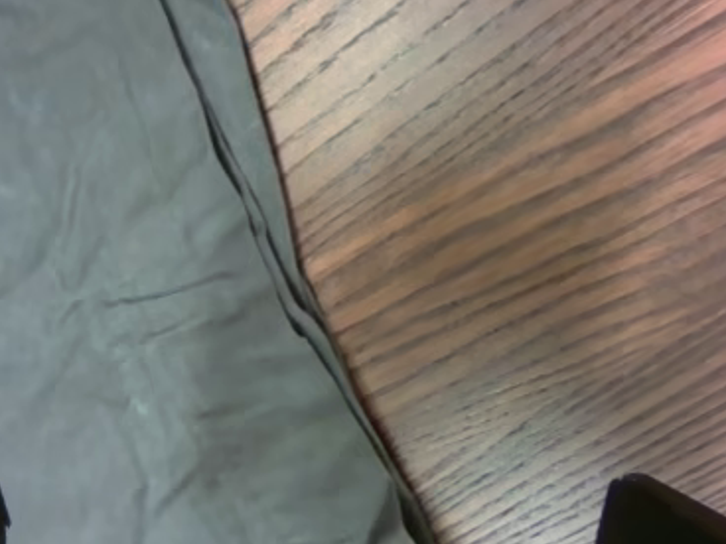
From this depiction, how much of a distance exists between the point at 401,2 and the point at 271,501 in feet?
0.515

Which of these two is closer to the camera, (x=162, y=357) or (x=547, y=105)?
(x=547, y=105)

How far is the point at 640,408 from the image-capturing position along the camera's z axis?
19.0 centimetres

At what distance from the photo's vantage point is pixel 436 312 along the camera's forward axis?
19.0 cm

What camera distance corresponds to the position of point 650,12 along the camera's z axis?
0.171 metres

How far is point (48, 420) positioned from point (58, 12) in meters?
0.133

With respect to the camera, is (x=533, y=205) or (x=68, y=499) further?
(x=68, y=499)

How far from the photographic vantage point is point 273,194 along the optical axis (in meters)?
0.188

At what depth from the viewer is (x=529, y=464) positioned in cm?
19.7

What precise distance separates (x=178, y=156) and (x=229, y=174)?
0.017 meters

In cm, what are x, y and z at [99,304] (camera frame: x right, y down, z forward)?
(-8.5, 1.0, 19.9)

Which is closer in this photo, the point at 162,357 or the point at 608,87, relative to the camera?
the point at 608,87

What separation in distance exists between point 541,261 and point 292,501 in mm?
108

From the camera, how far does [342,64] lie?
179 millimetres

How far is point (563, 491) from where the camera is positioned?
0.197 metres

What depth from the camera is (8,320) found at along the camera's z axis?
0.668 feet

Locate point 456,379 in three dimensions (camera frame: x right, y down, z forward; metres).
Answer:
(0.027, 0.032, 0.194)

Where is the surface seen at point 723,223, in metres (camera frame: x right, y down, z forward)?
(0.095, -0.013, 0.179)

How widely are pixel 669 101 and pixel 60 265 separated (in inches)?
7.23

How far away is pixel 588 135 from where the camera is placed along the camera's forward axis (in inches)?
6.99

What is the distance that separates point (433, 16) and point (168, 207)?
9.4 centimetres
